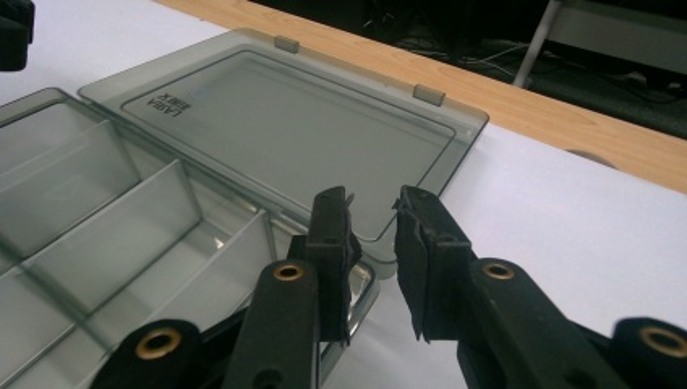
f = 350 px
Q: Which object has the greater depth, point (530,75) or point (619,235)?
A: Point (530,75).
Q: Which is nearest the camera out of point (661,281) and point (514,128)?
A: Point (661,281).
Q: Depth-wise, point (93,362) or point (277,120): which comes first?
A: Point (93,362).
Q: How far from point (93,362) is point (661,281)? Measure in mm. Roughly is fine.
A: About 252 mm.
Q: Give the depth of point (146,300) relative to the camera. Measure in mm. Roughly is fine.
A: About 149 mm.
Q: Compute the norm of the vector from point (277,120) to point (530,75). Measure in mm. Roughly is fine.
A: About 1708 mm.
